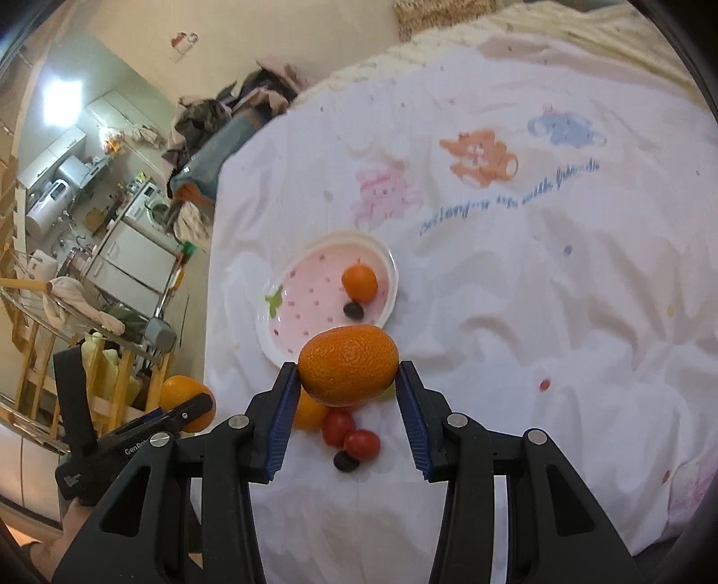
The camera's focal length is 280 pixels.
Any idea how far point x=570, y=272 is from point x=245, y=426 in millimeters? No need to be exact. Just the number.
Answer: 277
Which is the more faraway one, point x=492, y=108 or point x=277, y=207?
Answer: point x=277, y=207
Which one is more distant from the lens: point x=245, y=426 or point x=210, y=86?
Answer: point x=210, y=86
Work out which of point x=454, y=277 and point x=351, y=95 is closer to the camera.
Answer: point x=454, y=277
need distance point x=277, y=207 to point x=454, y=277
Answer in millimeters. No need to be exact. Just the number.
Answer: 383
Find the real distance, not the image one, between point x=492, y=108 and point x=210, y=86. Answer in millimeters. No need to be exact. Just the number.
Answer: 1598
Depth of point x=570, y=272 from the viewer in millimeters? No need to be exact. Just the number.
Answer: 197
